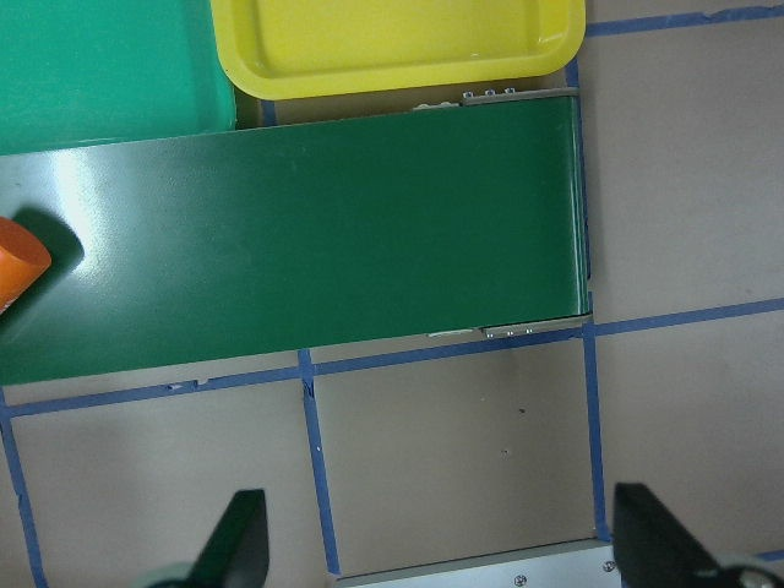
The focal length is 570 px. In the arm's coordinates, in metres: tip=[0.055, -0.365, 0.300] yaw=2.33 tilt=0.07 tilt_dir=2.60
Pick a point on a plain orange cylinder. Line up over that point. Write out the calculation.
Plain orange cylinder: at (26, 257)
Spot straight below the gripper: (385, 330)
Error right in the picture ≈ -0.222 m
Error up in the picture ≈ 0.067 m
Picture right, in the arm's axes = (cos(yaw), sin(yaw)) = (cos(2.33), sin(2.33)) = (-0.688, 0.725)
Picture up, in the arm's axes = (-sin(yaw), cos(yaw)) = (-0.725, -0.688)
Move = error right · picture right + error up · picture up = -0.222 · (-0.688, 0.725) + 0.067 · (-0.725, -0.688) = (0.104, -0.207) m
Target = tip + move = (0.055, -0.365) + (0.104, -0.207) = (0.159, -0.572) m
Distance to move = √(0.104² + (-0.207)²) = 0.232 m
Lined up to begin with (within 0.02 m)? 0.232 ≥ 0.02, so no
